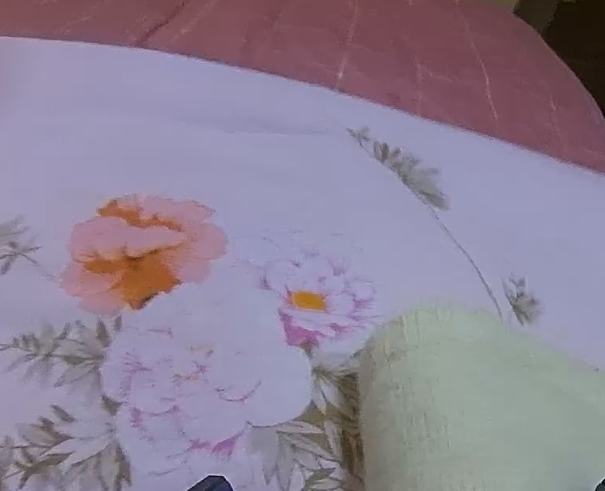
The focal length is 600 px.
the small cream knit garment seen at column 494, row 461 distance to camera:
13 cm.
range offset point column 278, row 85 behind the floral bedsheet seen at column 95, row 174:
9 cm.
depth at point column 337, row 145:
28 cm.
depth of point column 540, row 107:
118 cm.
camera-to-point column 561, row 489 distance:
12 cm.
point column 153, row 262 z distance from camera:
20 cm.
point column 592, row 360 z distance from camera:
21 cm.
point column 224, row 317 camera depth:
19 cm.
